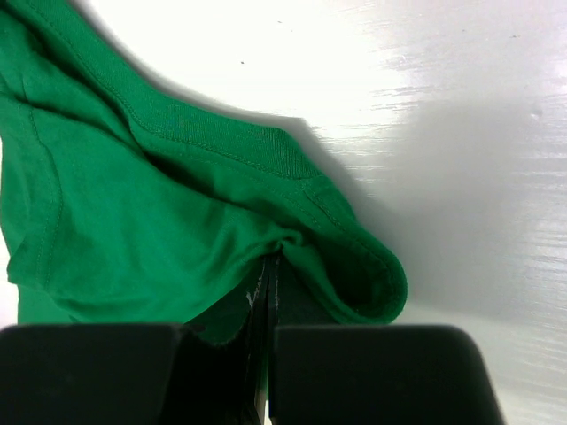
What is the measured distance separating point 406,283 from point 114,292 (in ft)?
0.492

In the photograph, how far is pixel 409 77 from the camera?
103 mm

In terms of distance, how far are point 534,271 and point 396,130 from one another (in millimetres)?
61

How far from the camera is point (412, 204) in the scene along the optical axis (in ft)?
0.385

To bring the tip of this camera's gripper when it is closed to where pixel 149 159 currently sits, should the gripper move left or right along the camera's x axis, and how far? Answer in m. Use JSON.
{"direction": "left", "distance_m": 0.054}

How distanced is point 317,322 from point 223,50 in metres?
0.103

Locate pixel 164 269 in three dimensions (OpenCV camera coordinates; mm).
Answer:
(-57, 26, 165)

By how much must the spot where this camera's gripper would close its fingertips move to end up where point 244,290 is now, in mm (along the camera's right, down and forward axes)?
(-6, 3, -48)

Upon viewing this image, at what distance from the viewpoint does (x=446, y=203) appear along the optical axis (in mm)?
112

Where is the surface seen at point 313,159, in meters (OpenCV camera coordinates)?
(0.010, -0.020, 0.129)

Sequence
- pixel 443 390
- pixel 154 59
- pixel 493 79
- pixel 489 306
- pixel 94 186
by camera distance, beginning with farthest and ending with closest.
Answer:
pixel 94 186, pixel 154 59, pixel 489 306, pixel 493 79, pixel 443 390

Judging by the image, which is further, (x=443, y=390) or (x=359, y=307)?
(x=359, y=307)

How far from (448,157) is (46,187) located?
19.4cm

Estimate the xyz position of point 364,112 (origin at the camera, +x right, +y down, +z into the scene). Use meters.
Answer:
(0.026, -0.033, 0.113)

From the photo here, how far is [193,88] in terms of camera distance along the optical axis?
5.55 inches

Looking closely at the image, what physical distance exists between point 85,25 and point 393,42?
13.4 centimetres

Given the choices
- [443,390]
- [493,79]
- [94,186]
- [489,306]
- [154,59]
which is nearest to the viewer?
[443,390]

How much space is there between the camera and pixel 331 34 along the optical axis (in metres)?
0.108

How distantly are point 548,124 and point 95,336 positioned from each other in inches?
4.39

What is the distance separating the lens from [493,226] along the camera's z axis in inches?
4.24

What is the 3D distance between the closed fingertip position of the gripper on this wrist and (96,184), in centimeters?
9.4

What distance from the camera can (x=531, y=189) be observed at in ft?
0.326

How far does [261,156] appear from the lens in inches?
5.05

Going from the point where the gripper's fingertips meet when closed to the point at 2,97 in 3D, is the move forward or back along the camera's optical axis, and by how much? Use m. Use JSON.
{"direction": "forward", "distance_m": 0.022}

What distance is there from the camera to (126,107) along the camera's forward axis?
149mm

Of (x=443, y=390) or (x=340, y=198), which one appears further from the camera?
(x=340, y=198)

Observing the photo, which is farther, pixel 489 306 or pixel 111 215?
pixel 111 215
